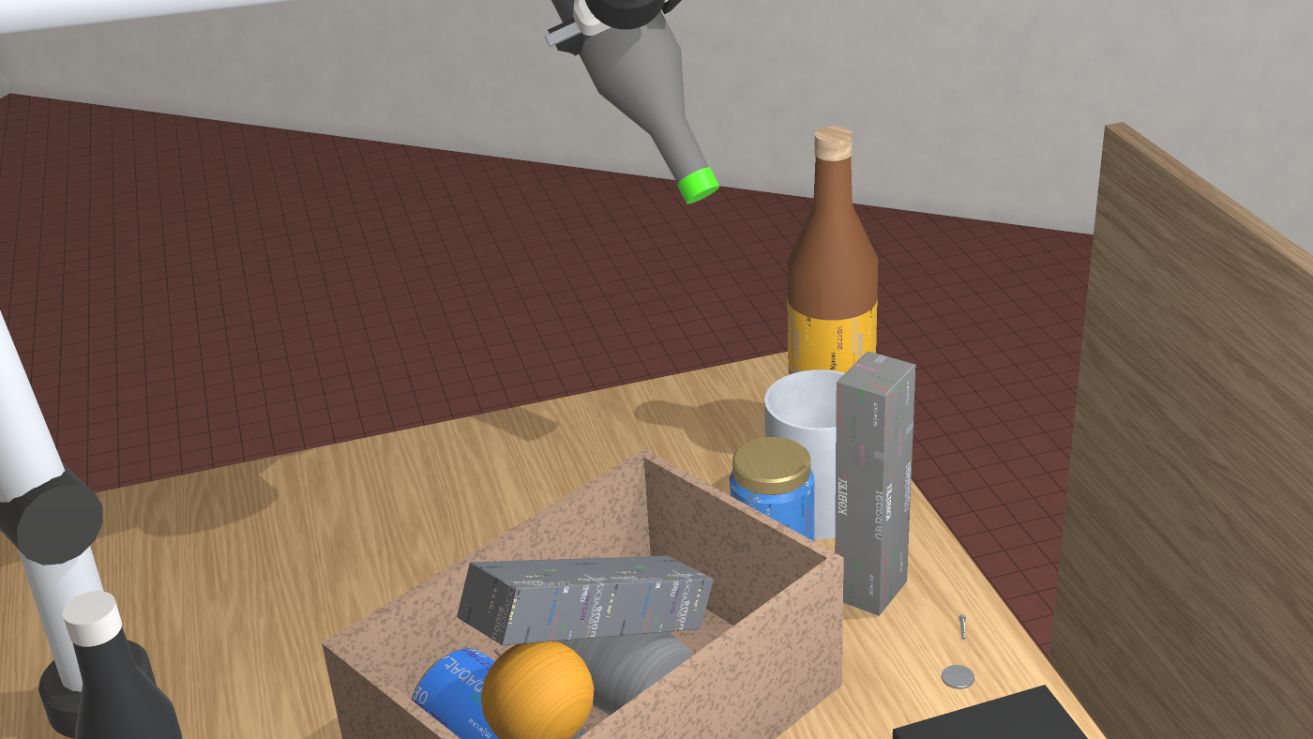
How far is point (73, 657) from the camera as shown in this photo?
1.149 m

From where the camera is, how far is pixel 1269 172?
124.73 inches

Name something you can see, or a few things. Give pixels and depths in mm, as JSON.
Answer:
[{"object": "box", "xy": [582, 598], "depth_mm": 1032}]

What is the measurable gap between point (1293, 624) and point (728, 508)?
58.2 centimetres

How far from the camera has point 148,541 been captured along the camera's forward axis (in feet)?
4.507

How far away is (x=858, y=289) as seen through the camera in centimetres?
132.4

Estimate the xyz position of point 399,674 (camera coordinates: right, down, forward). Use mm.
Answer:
(-180, 214, 1123)

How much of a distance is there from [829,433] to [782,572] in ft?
0.500

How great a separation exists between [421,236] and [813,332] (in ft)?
7.538

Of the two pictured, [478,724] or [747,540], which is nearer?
[478,724]

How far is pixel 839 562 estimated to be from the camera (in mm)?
1117

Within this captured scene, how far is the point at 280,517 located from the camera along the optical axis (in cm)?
139.3

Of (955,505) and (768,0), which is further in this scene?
(768,0)

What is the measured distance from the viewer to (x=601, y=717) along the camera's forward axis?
3.812 feet

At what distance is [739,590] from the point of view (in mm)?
1213

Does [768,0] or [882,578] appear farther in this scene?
[768,0]

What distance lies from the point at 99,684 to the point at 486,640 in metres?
0.305

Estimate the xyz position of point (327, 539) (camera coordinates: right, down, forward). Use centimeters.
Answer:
(-27.9, 14.5, 136.3)
